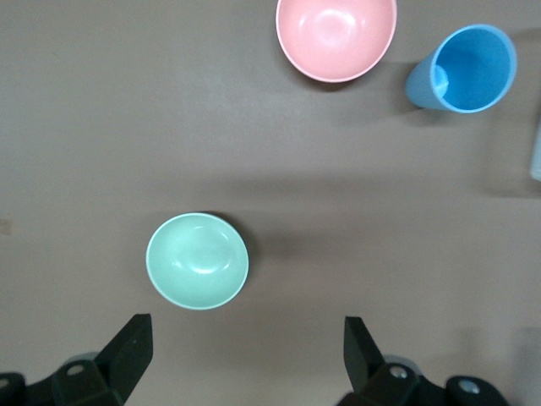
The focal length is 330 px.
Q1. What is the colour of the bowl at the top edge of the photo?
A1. The bowl at the top edge is pink.

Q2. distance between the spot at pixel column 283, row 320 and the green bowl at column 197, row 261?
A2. The distance is about 16.1 cm.

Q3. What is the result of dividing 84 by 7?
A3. It is 12.

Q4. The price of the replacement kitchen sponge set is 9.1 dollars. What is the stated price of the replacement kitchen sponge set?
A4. 9.1 dollars

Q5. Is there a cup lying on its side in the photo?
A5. Yes, there is.

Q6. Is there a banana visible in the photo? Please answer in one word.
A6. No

